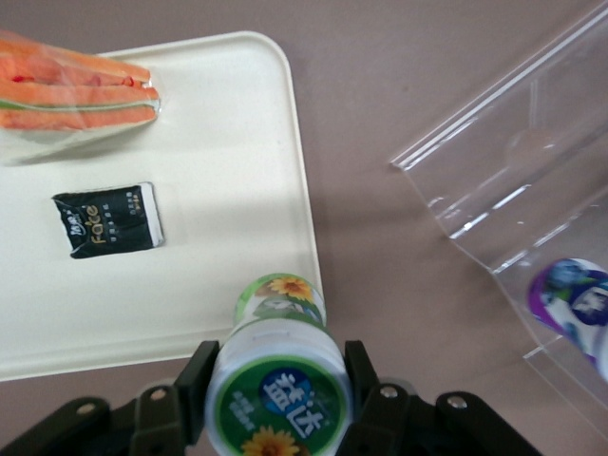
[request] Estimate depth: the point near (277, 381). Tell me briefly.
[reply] 125 mm, roughly.
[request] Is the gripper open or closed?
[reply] Partly open, around a container
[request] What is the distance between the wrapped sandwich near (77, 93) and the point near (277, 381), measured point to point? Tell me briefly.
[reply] Somewhere around 227 mm.
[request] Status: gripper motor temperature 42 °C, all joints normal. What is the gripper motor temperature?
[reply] 42 °C
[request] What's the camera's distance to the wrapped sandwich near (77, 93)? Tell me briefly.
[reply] Around 236 mm.
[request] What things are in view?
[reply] Tray, wrapped sandwich, black packet, green-and-white container, purple container, clear plastic bin
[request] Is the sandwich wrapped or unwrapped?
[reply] The sandwich is wrapped in clear plastic.
